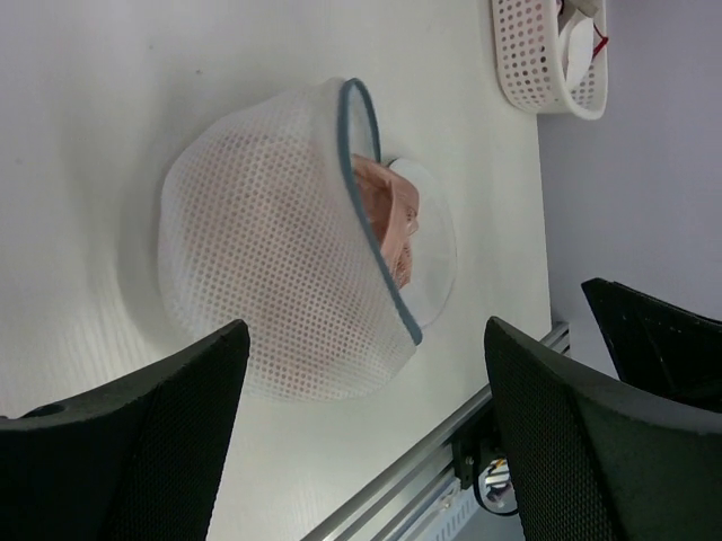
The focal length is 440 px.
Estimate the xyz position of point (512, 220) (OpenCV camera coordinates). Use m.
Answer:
(0.203, -0.073, 0.617)

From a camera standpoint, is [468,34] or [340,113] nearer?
[340,113]

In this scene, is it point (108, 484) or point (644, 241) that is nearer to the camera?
point (108, 484)

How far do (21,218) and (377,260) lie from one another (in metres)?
0.174

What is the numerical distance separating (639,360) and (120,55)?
1.143 ft

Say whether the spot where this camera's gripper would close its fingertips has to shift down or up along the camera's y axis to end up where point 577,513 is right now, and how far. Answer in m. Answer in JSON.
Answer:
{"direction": "down", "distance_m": 0.028}

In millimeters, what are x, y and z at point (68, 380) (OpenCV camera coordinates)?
(-153, 55, 224)

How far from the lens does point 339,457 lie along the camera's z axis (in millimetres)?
370

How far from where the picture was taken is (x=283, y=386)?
0.252m

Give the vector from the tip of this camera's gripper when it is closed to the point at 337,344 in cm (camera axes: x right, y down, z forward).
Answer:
(-1.5, 2.2, 10.4)

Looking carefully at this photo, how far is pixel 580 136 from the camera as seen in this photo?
2.335 ft

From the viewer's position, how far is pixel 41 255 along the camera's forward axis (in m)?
0.216

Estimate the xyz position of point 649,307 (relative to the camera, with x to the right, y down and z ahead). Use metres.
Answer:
(0.168, 0.021, 0.261)

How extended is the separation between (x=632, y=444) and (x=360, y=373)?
207 millimetres

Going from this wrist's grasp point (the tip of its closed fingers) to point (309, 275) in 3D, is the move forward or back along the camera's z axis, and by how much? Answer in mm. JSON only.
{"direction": "forward", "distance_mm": 87}

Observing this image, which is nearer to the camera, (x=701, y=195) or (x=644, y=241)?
(x=701, y=195)

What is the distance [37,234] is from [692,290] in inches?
30.78

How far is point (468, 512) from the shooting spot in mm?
531

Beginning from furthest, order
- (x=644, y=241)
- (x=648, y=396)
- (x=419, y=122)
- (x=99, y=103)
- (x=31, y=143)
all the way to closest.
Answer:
(x=644, y=241), (x=419, y=122), (x=99, y=103), (x=31, y=143), (x=648, y=396)

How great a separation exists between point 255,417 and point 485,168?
0.410 metres

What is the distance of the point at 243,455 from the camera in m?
0.301

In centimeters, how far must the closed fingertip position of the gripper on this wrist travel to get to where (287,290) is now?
9.7

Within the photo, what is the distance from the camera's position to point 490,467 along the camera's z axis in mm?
540

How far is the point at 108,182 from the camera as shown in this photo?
0.779ft

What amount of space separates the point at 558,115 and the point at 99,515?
0.810 metres

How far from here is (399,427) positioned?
16.99 inches

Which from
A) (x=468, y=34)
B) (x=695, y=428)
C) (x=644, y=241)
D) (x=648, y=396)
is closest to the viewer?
(x=695, y=428)
